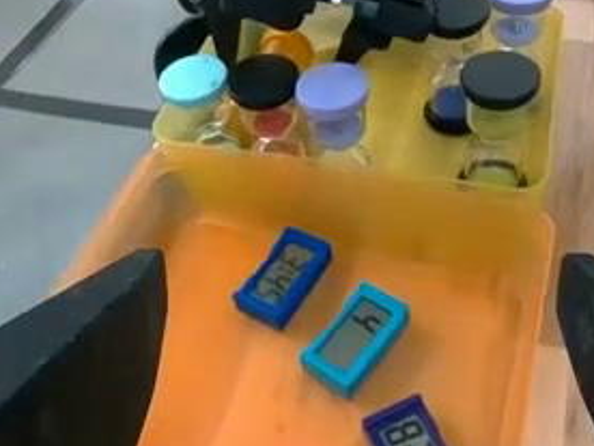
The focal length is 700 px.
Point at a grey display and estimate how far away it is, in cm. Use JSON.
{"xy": [366, 317], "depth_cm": 40.6}
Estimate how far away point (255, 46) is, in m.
0.581
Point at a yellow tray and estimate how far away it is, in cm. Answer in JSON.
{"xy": [409, 151], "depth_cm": 51.3}
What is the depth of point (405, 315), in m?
0.404
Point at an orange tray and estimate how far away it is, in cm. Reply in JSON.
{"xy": [252, 438], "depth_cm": 37.8}
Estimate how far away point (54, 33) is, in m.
2.269
